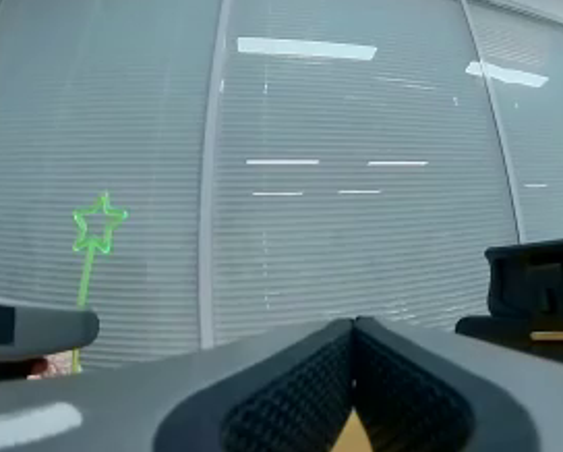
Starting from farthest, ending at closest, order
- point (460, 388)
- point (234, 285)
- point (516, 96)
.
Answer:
point (516, 96)
point (234, 285)
point (460, 388)

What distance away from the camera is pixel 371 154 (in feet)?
3.282

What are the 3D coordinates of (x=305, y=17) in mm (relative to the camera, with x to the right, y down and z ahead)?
(63, -809, 1059)

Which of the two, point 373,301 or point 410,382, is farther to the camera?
point 373,301

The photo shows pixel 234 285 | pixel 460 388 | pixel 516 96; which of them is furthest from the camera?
pixel 516 96

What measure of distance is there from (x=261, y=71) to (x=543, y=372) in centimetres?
112.9

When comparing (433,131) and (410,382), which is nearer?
(410,382)

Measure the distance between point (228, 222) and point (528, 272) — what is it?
786 millimetres

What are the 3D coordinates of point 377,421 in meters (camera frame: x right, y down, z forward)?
(0.029, 0.068, 0.098)

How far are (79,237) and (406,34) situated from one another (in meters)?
1.417

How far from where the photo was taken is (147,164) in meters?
0.979

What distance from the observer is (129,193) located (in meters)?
0.966

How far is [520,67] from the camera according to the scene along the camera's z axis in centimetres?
108.6

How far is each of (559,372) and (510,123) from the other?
1399mm

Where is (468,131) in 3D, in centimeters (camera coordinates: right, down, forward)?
(71.9, -35.1, 102.5)

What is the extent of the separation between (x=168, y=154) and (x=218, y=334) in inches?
22.09

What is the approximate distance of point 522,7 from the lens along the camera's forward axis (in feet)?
3.725

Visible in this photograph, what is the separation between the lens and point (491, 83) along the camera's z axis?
106.0cm

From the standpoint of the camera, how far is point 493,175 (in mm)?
1009

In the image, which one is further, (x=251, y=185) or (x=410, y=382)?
(x=251, y=185)

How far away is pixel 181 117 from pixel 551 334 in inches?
44.74

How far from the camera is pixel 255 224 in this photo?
3.160 ft

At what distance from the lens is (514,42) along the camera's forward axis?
43.63 inches
